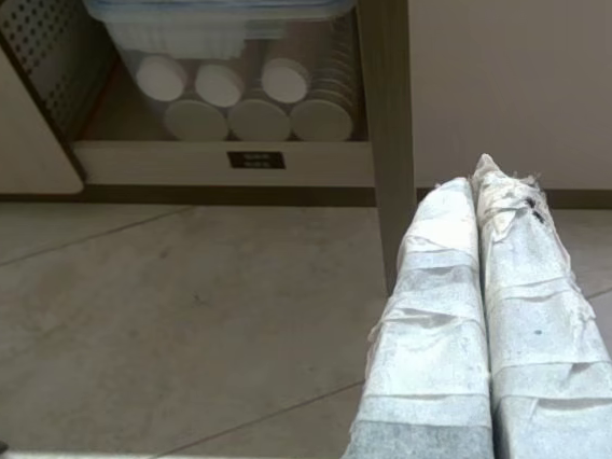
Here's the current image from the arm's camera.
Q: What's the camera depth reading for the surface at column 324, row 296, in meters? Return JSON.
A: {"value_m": 0.853}
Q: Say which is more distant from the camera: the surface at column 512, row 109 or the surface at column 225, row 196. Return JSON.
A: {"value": "surface at column 225, row 196"}
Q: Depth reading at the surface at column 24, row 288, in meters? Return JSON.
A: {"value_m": 0.936}
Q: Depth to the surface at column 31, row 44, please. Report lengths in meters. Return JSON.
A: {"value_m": 0.891}
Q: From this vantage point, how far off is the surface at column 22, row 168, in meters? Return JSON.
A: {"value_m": 0.932}
